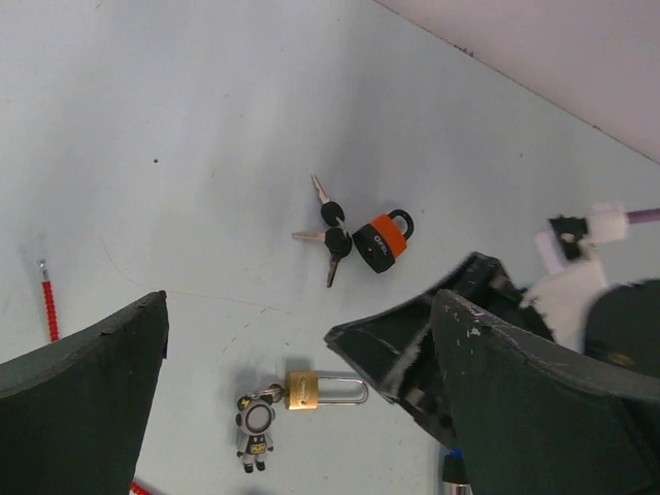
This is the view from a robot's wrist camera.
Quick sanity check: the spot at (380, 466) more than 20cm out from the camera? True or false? true
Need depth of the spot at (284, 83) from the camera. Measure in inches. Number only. 17.5
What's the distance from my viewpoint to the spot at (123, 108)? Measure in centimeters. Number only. 36.1
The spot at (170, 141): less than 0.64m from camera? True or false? true
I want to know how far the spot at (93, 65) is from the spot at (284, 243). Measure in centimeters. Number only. 22.0
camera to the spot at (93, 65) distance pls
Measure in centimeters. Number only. 35.7
